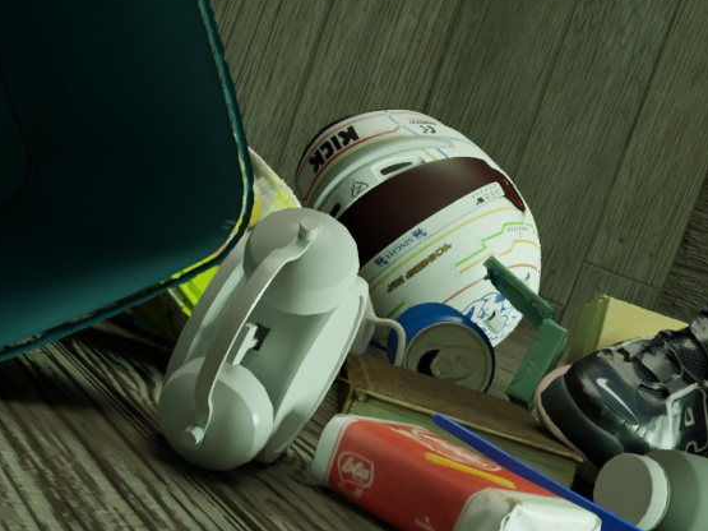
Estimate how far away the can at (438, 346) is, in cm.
96.2
